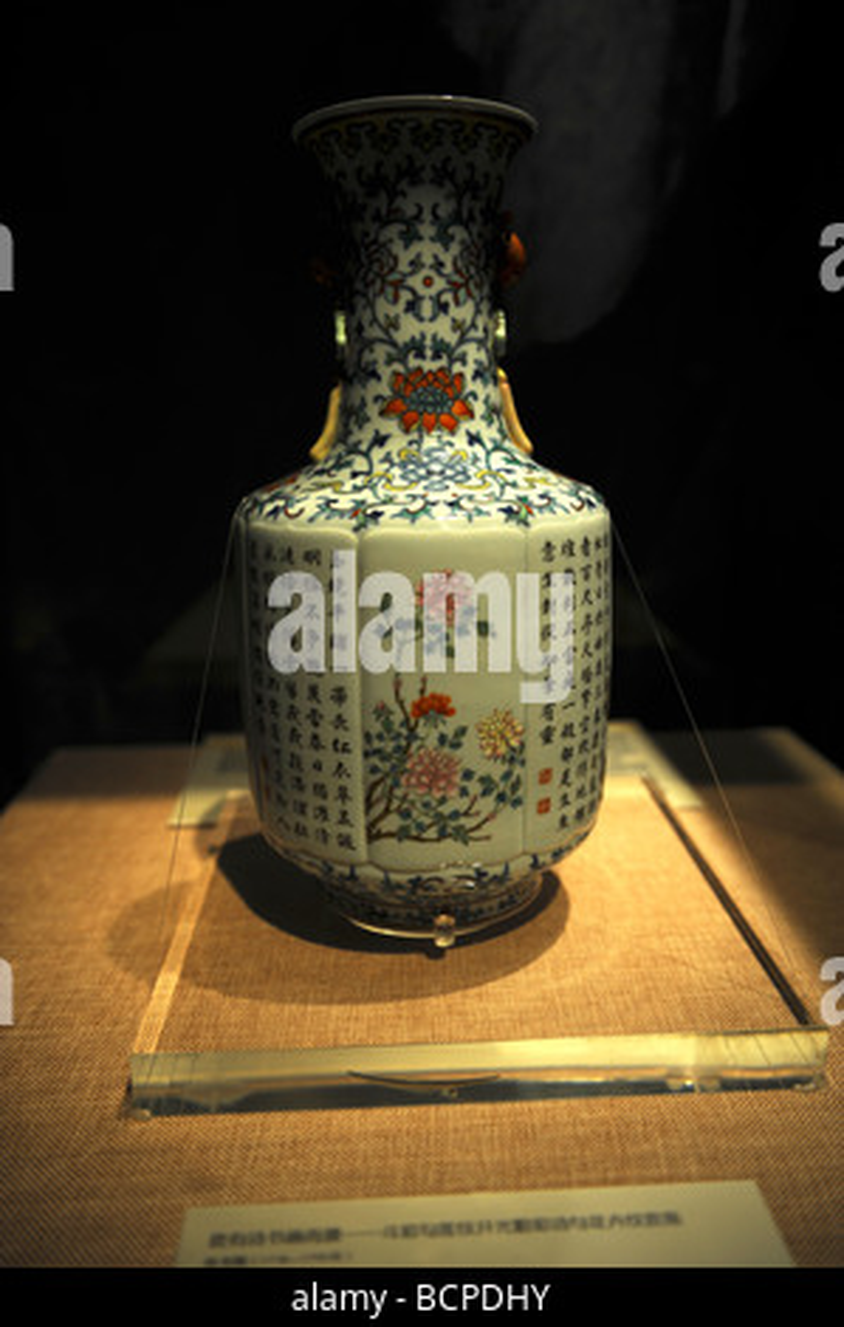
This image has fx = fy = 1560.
Input: What is the Euclidean distance between the vase flared rim at 413,108 and the glass shelf at 486,998?
Output: As the crow flies, the vase flared rim at 413,108 to the glass shelf at 486,998 is 33.7 centimetres.
Input: What is the Euclidean distance between pixel 616,103 and the vase foot at 450,921?
Output: As the crow flies, pixel 616,103 to the vase foot at 450,921 is 42.2 centimetres.
Input: What is the Euclidean distance between the vase neck at 419,269 and the porcelain vase at 422,563?
Output: As the crow flies, the vase neck at 419,269 to the porcelain vase at 422,563 is 11.9 centimetres.
Input: What is the Euclidean distance between pixel 478,568 and pixel 7,385?
Output: As the crow flies, pixel 478,568 to pixel 7,385 is 37.6 centimetres.
